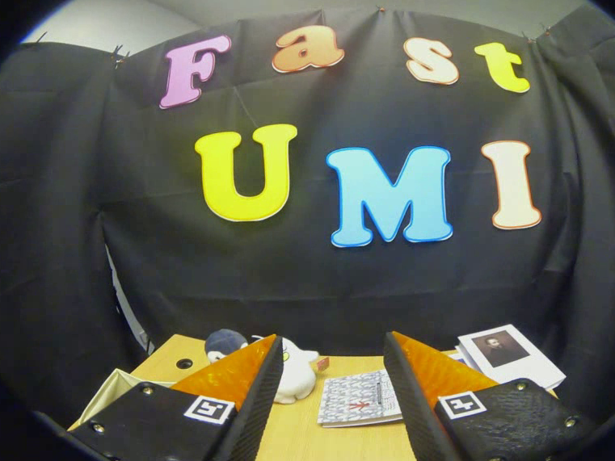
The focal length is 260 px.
- Give me the range from the camera to the plush penguin at [296, 370]. Use centimetres. Reply in plain English.
- Looking through the camera, the plush penguin at [296, 370] is about 51.0 cm away.
- Which is at a greater distance from the camera, the booklet at [360, 400] or the spot at pixel [213, 65]? Reply in plain English.
- Ranking the booklet at [360, 400] and the spot at pixel [213, 65] by depth, the farther comes out as the spot at pixel [213, 65].
- Is the spot at pixel [204, 363] more in the foreground than the spot at pixel [276, 325]?
- yes
- Is the separation between the spot at pixel [341, 304] and the camera under 40 cm?
- no
- What's the camera's distance to the spot at pixel [458, 52] (centimetres)? Reply in plain English.
- The camera is separated from the spot at pixel [458, 52] by 58.5 cm.
